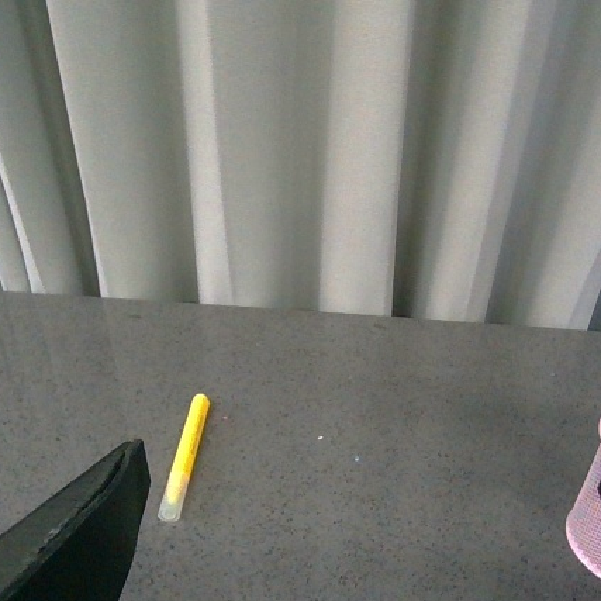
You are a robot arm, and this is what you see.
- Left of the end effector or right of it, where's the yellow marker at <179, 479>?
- left
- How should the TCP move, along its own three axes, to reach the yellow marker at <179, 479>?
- left by 11.3cm, down by 22.9cm and forward by 24.0cm
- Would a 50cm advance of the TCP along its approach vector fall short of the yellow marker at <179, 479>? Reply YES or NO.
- NO
